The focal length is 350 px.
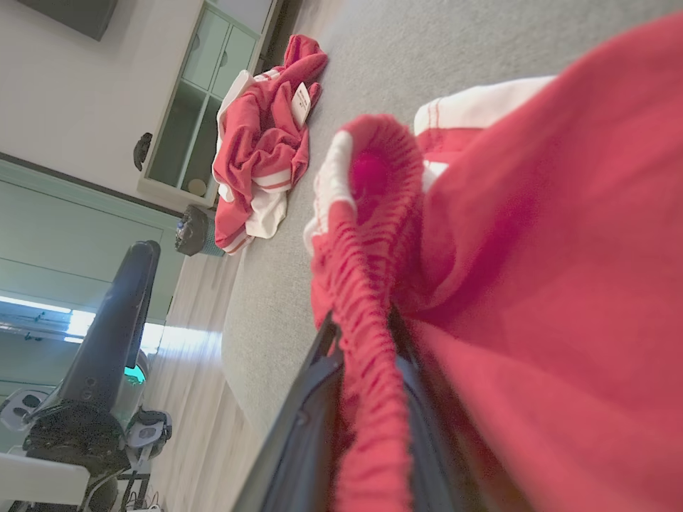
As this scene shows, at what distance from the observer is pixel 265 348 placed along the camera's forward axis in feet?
1.025

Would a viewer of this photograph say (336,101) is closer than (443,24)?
No

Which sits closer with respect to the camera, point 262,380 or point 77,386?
point 77,386

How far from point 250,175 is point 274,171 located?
21 millimetres

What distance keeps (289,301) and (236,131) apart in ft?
0.497

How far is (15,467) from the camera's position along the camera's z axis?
142mm

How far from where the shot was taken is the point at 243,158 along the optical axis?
31.1cm

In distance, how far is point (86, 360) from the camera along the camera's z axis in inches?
6.61

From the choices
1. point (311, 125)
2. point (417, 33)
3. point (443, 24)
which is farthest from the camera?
point (311, 125)

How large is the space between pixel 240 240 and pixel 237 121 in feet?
0.432

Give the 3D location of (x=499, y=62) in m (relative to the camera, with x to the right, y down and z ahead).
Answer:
(0.069, -0.085, 0.155)

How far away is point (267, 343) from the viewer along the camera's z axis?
12.19 inches

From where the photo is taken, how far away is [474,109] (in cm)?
12.8

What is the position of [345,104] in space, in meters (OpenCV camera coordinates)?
(0.003, -0.120, 0.288)

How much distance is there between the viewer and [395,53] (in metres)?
0.248

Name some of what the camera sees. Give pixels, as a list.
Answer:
- ribbed red band (368, 285)

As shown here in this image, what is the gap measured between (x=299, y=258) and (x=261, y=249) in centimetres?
11.5

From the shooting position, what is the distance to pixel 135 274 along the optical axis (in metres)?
0.177
